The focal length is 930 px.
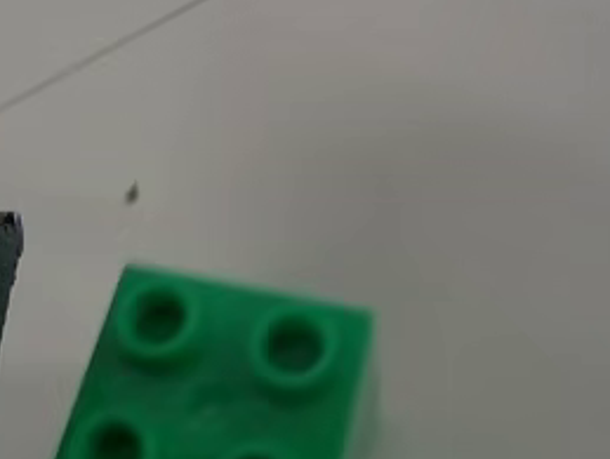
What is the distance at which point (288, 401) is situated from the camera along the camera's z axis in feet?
0.36

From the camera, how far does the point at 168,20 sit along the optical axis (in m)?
0.21

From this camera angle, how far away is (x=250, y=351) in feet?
0.37

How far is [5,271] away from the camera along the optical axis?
0.10 metres

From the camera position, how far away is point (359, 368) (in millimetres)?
113

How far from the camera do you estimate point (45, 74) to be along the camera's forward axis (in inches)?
8.08

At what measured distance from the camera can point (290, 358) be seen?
11.6 cm

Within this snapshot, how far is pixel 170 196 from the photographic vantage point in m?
0.18
